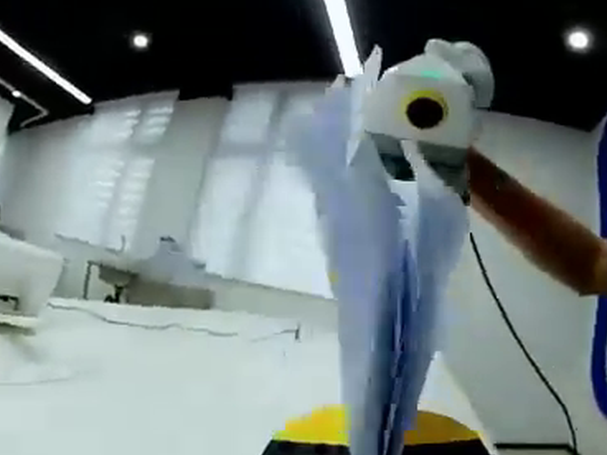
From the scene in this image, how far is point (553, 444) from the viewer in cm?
163.1

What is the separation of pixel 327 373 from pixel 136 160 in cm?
336.2

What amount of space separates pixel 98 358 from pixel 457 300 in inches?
86.04

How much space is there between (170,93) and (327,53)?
1853 millimetres

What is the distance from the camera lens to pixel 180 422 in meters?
0.363

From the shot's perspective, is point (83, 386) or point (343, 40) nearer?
point (83, 386)

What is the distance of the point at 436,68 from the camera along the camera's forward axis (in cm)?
18.1

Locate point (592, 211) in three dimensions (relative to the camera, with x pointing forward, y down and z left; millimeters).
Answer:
(1918, -151, -2091)

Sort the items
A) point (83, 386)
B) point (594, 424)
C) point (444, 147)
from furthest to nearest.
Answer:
point (594, 424)
point (83, 386)
point (444, 147)

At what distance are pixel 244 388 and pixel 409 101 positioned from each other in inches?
21.59

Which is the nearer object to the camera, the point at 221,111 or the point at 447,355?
the point at 447,355

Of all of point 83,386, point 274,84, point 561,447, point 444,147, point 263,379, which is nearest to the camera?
point 444,147

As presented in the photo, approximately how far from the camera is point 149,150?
11.073 feet

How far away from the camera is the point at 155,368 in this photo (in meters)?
0.562

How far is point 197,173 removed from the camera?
309.8cm

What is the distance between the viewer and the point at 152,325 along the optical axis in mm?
945

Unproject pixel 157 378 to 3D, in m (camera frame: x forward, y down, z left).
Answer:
(0.509, 0.241, 0.253)

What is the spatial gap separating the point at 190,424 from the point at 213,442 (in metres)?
0.050

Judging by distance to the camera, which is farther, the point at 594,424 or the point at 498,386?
the point at 498,386

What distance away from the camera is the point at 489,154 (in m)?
2.315

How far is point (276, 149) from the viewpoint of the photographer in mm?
2916

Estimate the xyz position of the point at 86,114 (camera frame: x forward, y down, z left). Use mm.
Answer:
(4013, -1568, 3091)

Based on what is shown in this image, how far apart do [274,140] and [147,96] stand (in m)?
1.961
